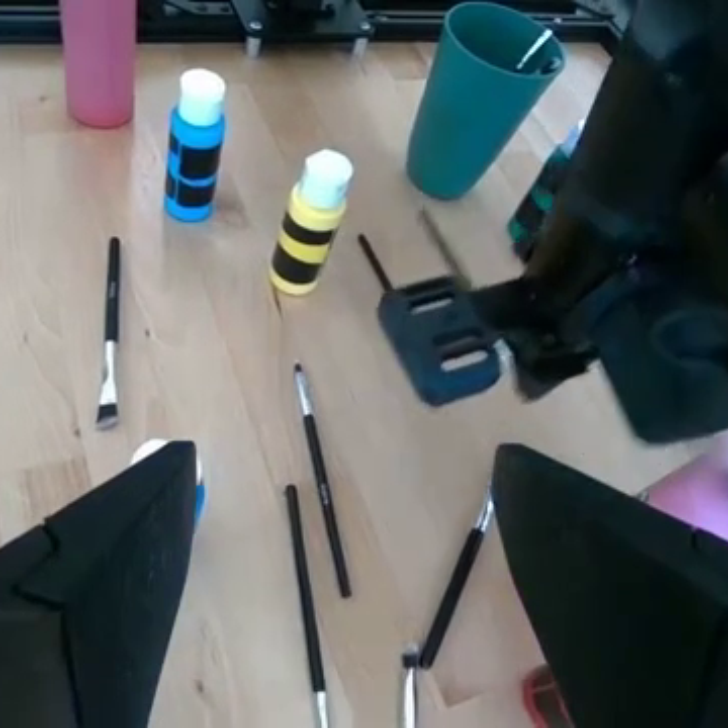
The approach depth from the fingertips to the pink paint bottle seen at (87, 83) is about 40 cm.
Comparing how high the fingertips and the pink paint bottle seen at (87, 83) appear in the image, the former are lower.
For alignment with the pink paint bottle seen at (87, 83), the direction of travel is left.
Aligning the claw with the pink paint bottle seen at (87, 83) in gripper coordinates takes 15 cm left and 7 cm up.
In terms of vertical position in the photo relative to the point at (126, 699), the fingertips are further up.
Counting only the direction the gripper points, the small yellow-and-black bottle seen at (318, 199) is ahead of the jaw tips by 28 cm.
